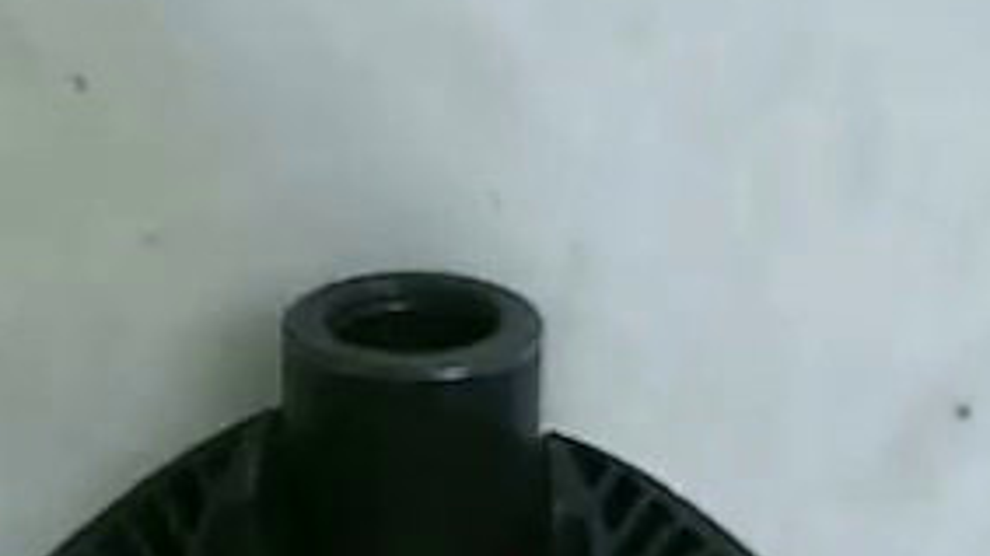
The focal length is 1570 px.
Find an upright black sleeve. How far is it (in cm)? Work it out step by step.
Location: (407, 533)
Edges: (264, 535), (550, 535)
Size in pixels = 550 - 264 = 286 px
Physical size: about 2.2 cm
Distance = focal length * physical size / size in pixels = 1570 * 2.2 / 286 = 12.1 cm
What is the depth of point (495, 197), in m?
0.121
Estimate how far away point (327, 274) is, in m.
0.123
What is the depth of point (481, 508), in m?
0.115
